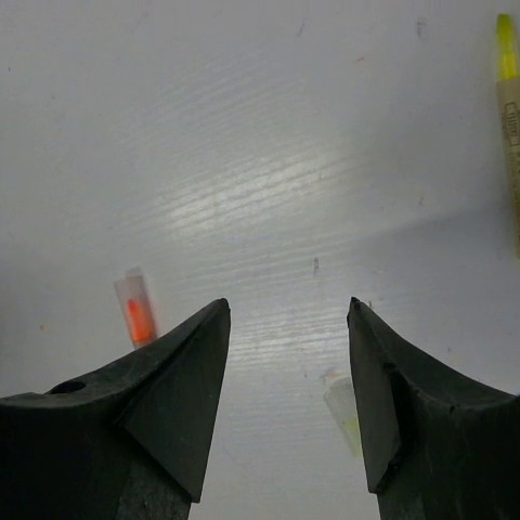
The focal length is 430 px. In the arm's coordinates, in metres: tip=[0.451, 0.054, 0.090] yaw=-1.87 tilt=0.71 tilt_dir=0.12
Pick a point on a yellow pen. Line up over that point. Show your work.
Yellow pen: at (514, 103)
Spot straight below the gripper: (342, 261)
Gap right in the picture ≈ 0.073 m
Gap up in the picture ≈ 0.074 m
Picture right, in the arm's axes = (cos(yaw), sin(yaw)) = (cos(-1.87), sin(-1.87)) = (-0.295, -0.956)
Picture up, in the arm's axes = (-sin(yaw), cos(yaw)) = (0.956, -0.295)
Move = gap right * picture right + gap up * picture up = 0.073 * (-0.295, -0.956) + 0.074 * (0.956, -0.295) = (0.049, -0.092) m
Goal = tip + move = (0.451, 0.054) + (0.049, -0.092) = (0.500, -0.038) m
Distance to move = sqrt(0.049^2 + (-0.092)^2) = 0.104 m
Lined up before moving (within 0.02 m)? 0.104 >= 0.02, so no
